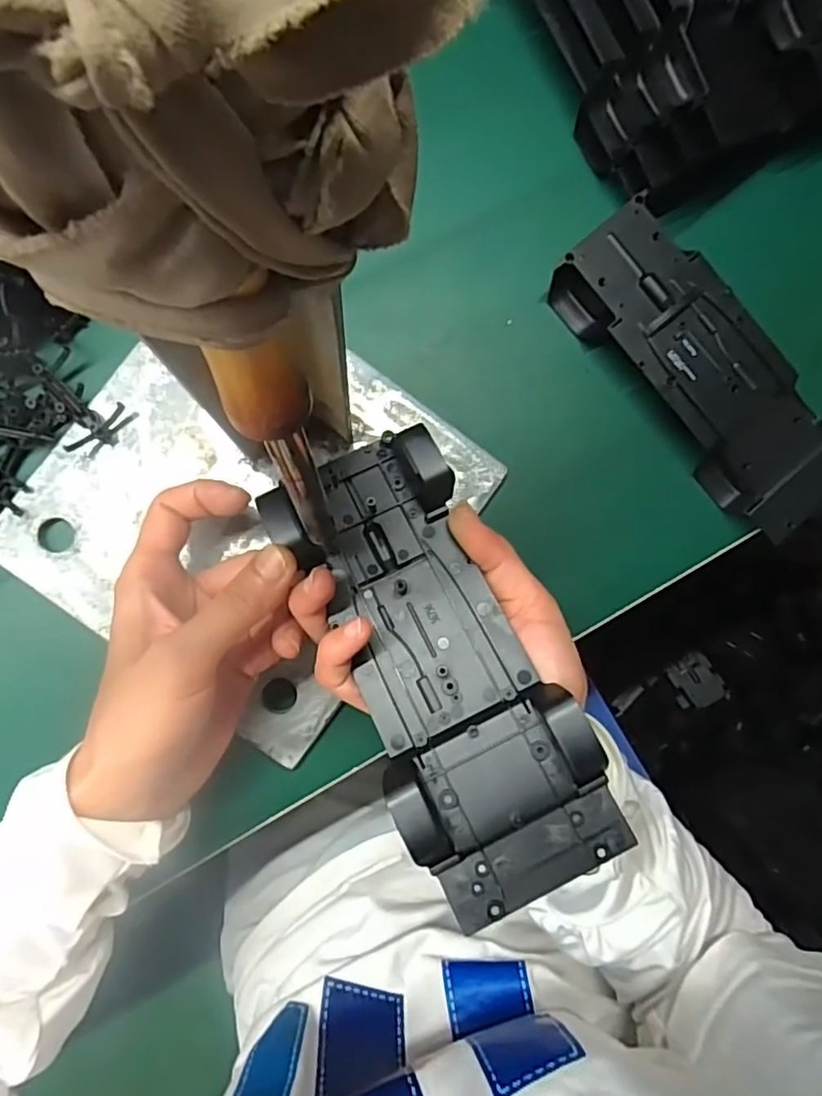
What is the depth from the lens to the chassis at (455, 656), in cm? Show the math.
Opposite edges: (335, 458), (552, 892)
Real size parallel to the image plane ≈ 19.5 cm
Apparent size = √((552 − 335)² + (892 − 458)²) = 485 px
Focal length ≈ 600 px
Distance = focal length × real size / apparent size = 600 × 19.5 / 485 = 24.1 cm
